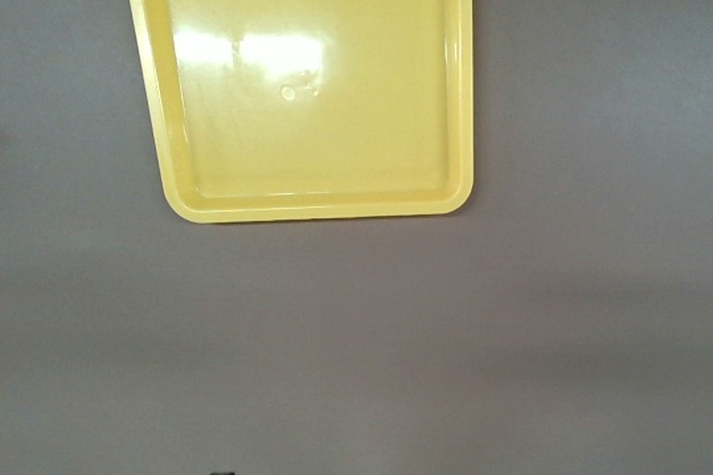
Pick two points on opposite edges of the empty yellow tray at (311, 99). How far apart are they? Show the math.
True size: about 33.6 cm
Opposite edges: (148, 101), (472, 101)
Size in the image = 472 - 148 = 324 px
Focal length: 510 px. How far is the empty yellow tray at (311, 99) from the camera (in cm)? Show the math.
Depth = focal length * true size / size in the image = 510 * 33.6 / 324 = 52.9 cm
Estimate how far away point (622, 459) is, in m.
0.69
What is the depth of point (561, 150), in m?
0.57
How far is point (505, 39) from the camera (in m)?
0.54
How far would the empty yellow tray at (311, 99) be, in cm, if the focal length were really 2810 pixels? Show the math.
Depth = focal length * true size / size in the image = 2810 * 33.6 / 324 = 291.4 cm
